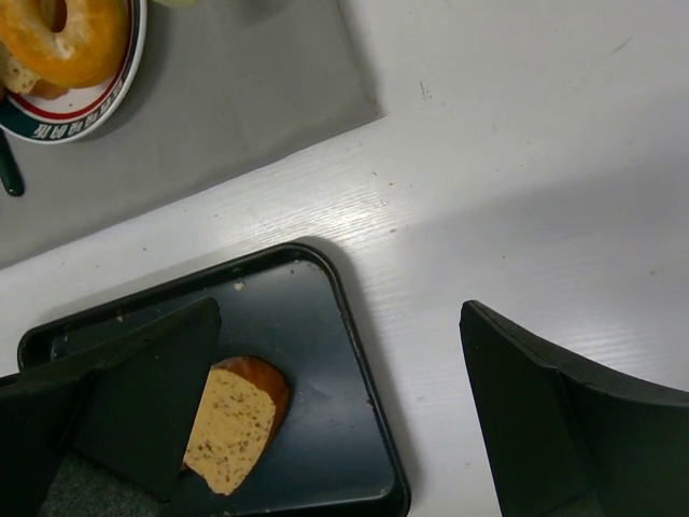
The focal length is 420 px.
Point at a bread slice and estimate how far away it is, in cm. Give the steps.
Position in the image: (242, 408)
Edge pixels: (217, 493), (257, 359)
Apparent size = sqrt((257 - 217)**2 + (493 - 359)**2) = 140 px
Real size ~ 12.3 cm
Distance = focal length * real size / apparent size = 420 * 12.3 / 140 = 36.9 cm
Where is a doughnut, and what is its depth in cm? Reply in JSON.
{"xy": [80, 56], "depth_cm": 30.4}
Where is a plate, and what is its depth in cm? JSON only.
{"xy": [66, 119], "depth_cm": 35.1}
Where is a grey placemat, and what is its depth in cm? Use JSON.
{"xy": [244, 81], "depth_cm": 31.3}
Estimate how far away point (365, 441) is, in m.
0.342
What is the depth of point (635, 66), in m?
0.256
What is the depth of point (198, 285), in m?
0.354
